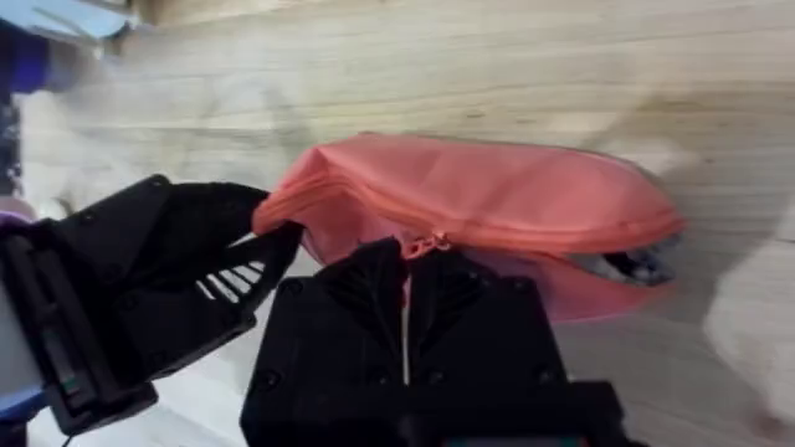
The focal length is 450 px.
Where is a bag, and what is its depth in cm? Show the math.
Position in the image: (498, 198)
Edges: (292, 166), (658, 257)
Size in the image = sqrt((658 - 292)^2 + (257 - 166)^2) = 377 px
True size: about 18.6 cm
Distance = focal length * true size / size in the image = 450 * 18.6 / 377 = 22.2 cm
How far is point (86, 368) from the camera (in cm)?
18.9
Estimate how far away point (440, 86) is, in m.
0.28
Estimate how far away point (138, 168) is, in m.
0.46
